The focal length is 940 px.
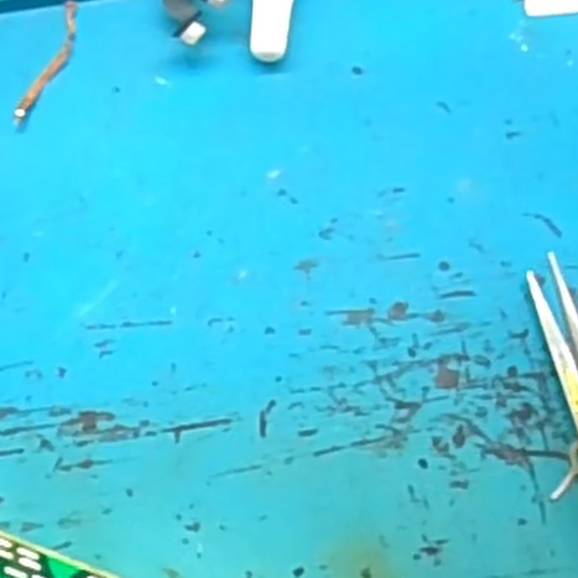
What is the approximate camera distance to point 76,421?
7.63 inches

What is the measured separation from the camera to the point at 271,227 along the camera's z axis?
0.211 metres

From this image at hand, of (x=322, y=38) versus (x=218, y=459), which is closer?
(x=218, y=459)

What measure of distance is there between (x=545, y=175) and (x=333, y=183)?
0.156 ft

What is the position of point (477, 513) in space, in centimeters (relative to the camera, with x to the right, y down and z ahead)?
(3.8, 4.6, 19.2)

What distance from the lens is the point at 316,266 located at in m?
0.208

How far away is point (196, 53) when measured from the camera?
0.730 ft

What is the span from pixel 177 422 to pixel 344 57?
3.73 inches

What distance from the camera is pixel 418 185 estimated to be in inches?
8.47

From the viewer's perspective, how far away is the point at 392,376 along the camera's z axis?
201 mm

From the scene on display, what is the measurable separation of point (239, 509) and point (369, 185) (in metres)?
0.078

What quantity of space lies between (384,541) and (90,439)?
0.064 metres

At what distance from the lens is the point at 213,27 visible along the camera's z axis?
22.3cm

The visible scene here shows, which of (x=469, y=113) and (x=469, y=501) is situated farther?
(x=469, y=113)

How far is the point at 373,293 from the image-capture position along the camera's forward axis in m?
0.206

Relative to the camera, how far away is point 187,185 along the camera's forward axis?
21.3 centimetres

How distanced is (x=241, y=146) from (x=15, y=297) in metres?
0.062

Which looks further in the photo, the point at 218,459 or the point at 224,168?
the point at 224,168

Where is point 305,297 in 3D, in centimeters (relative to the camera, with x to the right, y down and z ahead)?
(0.3, 0.2, 20.5)

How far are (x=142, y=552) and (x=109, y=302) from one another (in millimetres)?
54

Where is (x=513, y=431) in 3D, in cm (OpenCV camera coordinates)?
(4.7, 3.0, 19.8)
